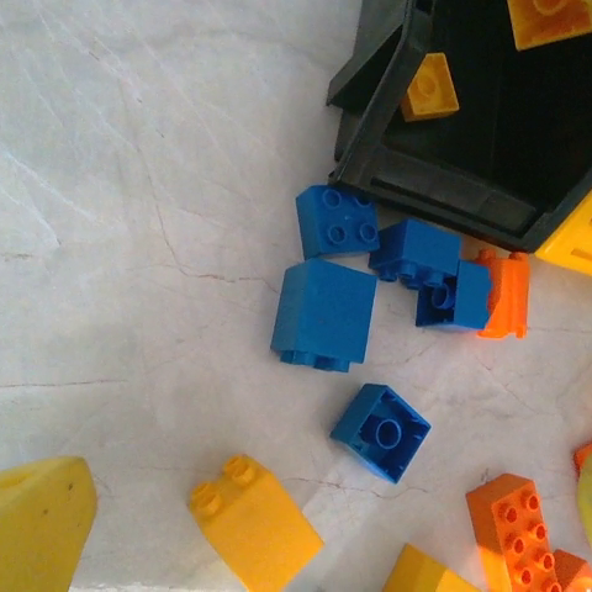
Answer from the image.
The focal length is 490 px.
In the camera's view, should the gripper head left or right to get from the small blue plastic brick near (380, 426) to the yellow lego near (254, 524)? Answer: left
Which horizontal direction in the camera image points from the yellow lego near (254, 524) toward the larger blue block near (418, 253): left or right? Answer: right
If a spotlight sweeping sideways lit the orange brick near (517, 558) first and then the larger blue block near (418, 253), which way was it moving, right or left? Answer: left
Nudge the small blue plastic brick near (380, 426) a little rightward in the picture: are the orange brick near (517, 558) and the small blue plastic brick near (380, 426) then further apart or closer together? Answer: closer together
With y measured upward from the image's bottom edge, is the y of the yellow lego near (254, 524) greater than the y of the larger blue block near (418, 253)? Answer: no
